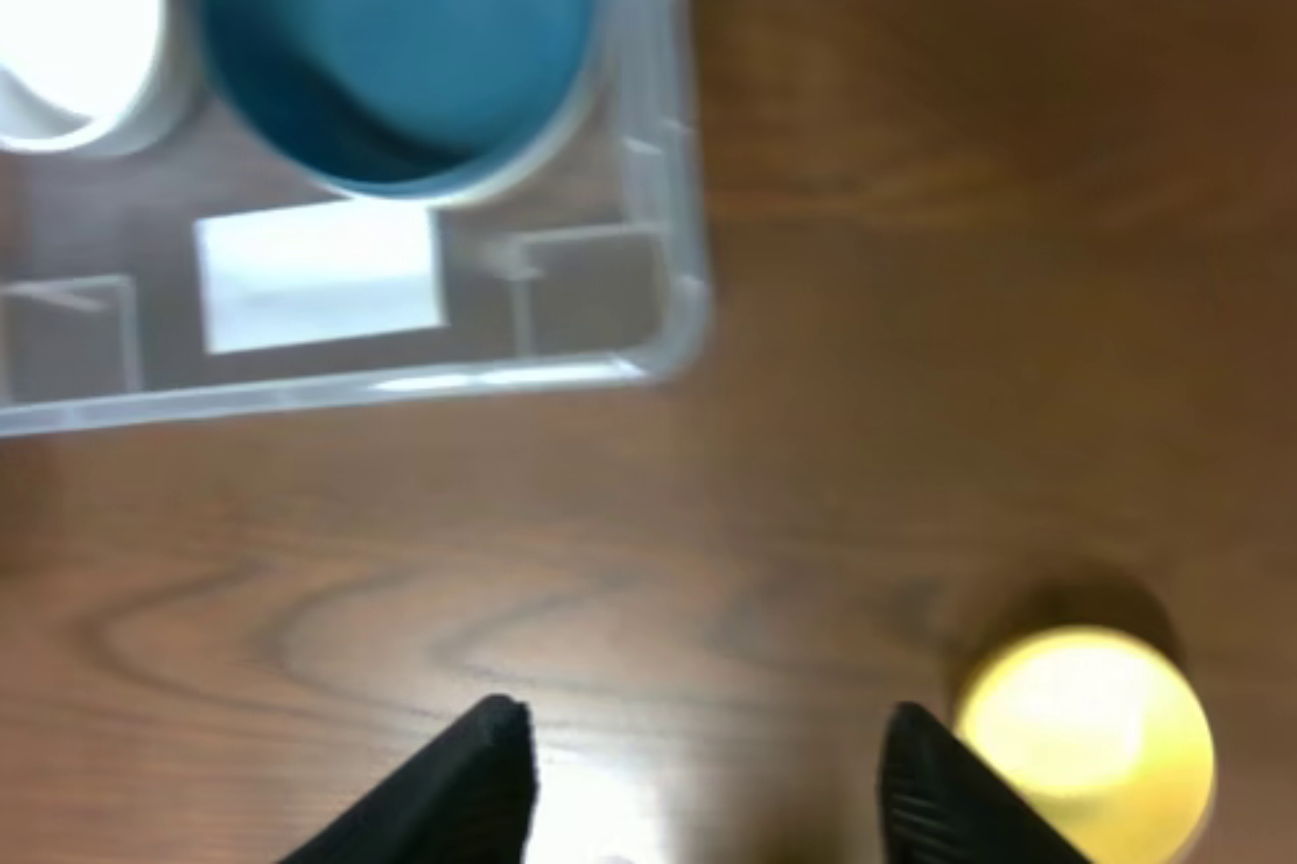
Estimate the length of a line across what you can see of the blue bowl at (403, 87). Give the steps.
Actual size ≈ 14.9 cm
Edges: (221, 94), (581, 94)
Size in pixels = 581 - 221 = 360 px
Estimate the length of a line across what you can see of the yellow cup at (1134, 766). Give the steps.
Actual size ≈ 11.9 cm
Edges: (1009, 646), (1202, 832)
Size in pixels = √((1202 - 1009)² + (832 - 646)²) = 268 px
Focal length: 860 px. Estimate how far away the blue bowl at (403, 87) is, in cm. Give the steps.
Depth = focal length · actual size / size in pixels = 860 · 14.9 / 360 = 35.6 cm
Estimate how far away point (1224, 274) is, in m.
0.431
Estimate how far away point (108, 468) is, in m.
0.448
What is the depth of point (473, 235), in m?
0.437
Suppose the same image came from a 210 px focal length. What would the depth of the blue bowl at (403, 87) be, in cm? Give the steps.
Depth = focal length · actual size / size in pixels = 210 · 14.9 / 360 = 8.7 cm
